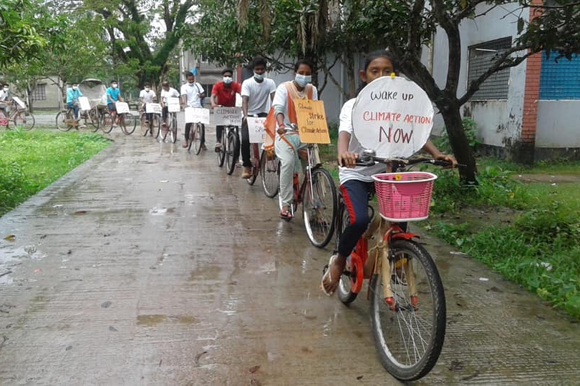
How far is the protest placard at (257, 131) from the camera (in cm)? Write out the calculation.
Edge pixels: (256, 117), (256, 143)
Actual span ≈ 36.9 cm
Span in the image = 143 - 117 = 26 px
Focal length ≈ 580 px
Depth = focal length * actual span / span in the image = 580 * 36.9 / 26 = 823.2 cm
